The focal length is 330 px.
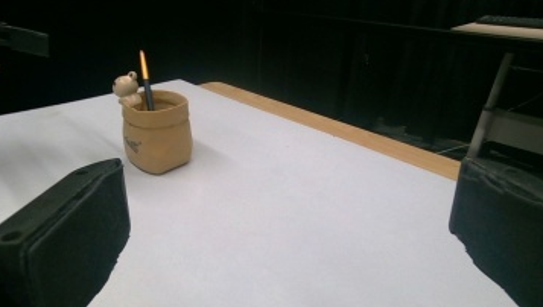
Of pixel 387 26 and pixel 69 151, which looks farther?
pixel 387 26

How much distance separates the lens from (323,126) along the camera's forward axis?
22.01 inches

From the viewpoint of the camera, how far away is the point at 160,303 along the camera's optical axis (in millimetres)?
228

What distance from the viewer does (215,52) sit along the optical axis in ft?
4.90

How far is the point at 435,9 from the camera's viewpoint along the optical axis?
1772mm

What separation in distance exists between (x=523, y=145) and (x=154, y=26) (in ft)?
5.35

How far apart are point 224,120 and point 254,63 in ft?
3.84

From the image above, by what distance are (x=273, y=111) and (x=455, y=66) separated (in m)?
1.69

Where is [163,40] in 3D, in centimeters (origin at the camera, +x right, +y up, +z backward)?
(-42.1, 44.2, -126.2)

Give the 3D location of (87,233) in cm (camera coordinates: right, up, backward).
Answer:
(-3.9, -1.7, -6.8)

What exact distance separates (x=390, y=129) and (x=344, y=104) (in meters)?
0.70

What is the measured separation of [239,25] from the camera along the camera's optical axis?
1498 millimetres

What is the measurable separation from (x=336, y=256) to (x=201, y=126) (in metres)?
0.30

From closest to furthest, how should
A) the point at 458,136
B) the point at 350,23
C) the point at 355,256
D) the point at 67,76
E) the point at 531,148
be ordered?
the point at 355,256 → the point at 67,76 → the point at 350,23 → the point at 531,148 → the point at 458,136

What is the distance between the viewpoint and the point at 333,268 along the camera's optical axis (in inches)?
10.51

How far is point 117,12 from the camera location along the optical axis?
108.1cm

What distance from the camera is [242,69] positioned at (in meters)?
1.60

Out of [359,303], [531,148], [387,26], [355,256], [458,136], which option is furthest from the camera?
[458,136]

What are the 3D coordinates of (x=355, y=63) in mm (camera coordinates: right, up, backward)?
(388, 422, -1547)

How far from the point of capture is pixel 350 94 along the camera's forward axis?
1611 millimetres

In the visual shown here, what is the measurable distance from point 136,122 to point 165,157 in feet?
0.16

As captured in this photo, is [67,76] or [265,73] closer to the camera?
[67,76]
